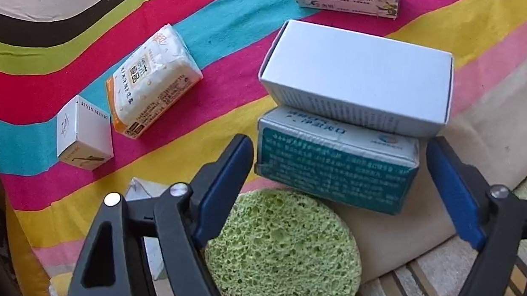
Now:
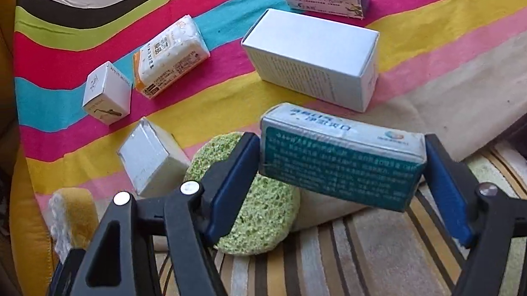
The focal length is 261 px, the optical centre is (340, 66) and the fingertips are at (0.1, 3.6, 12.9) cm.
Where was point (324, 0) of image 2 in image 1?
out of view
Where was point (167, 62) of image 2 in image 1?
[149, 94]
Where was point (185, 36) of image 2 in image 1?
[168, 56]
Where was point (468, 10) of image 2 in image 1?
[504, 5]
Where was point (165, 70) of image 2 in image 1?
[148, 104]
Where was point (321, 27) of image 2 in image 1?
[369, 46]
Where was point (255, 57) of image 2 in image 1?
[279, 93]
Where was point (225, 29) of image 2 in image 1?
[217, 39]
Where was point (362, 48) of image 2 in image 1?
[440, 79]
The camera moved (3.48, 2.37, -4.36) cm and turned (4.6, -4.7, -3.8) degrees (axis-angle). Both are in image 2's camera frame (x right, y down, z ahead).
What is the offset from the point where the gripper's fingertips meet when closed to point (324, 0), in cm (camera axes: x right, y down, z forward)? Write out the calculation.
In image 1: out of view, so can't triangulate
Depth ~ 20.9 cm
Right of the camera ~ -1.4 cm
Down from the camera ~ -5.4 cm
From the fingertips = (right, down, depth) - fingertips = (-1.4, -5.4, 20.9) - (0.1, 3.6, 12.9) = (-1.5, -9.0, 8.0) cm
Between the fingers? no
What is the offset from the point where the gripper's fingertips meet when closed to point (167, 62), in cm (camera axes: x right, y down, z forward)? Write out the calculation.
In image 1: (149, 94)
Lens distortion: noticeable, but triangulation still works here
Without the rotation = (149, 94) rotated by (-4.6, 4.7, 3.8) degrees = (176, 102)
Disparity in y = 102 - 62 = 40 px
Pixels from centre = 102 - 66 = 36 px
Depth = (focal length * move down - pixels from centre * move ahead) / disparity = (261 * 2.37 - 36 * (-4.36)) / 40 = (618.57 - (-156.96)) / 40 = 775.53 / 40 = 19.4 cm
Right of the camera ~ -15.3 cm
Down from the camera ~ -0.3 cm
From the fingertips = (right, down, depth) - fingertips = (-15.3, -0.3, 19.4) - (0.1, 3.6, 12.9) = (-15.4, -3.9, 6.5) cm
Between the fingers? no
